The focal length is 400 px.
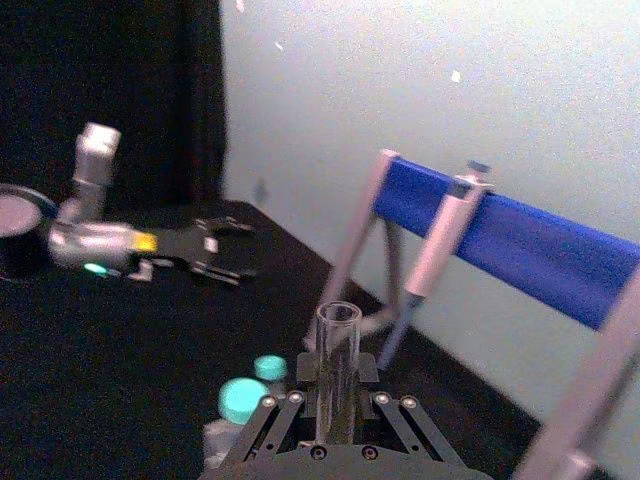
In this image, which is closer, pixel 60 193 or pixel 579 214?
pixel 579 214

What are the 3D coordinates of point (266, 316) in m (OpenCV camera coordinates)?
(-0.076, 0.114, 0.590)

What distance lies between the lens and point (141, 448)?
374 millimetres

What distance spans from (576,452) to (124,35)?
42.36 inches

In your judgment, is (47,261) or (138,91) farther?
(138,91)

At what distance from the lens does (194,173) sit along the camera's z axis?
1.08 metres

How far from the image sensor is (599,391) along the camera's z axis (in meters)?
0.28

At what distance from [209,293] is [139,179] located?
54.1 cm

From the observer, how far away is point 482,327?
20.37 inches

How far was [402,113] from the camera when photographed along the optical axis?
1.857 ft

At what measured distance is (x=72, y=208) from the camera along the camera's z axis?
412 mm

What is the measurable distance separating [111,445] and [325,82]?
61.0 centimetres

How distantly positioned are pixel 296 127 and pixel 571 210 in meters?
0.53

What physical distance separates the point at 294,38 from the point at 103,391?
657mm

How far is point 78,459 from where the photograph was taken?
35.7 cm

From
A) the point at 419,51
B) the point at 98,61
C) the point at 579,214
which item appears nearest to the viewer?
the point at 579,214

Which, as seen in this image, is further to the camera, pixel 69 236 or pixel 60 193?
pixel 60 193

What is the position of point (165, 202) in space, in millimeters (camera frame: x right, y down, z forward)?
(-418, -104, 1081)

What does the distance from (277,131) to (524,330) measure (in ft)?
2.00

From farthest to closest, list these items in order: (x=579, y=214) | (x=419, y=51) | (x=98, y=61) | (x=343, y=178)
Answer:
1. (x=98, y=61)
2. (x=343, y=178)
3. (x=419, y=51)
4. (x=579, y=214)

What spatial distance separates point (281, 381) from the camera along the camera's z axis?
1.094ft

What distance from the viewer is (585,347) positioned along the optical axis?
0.42 meters

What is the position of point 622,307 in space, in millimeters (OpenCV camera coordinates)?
(214, 47, 273)
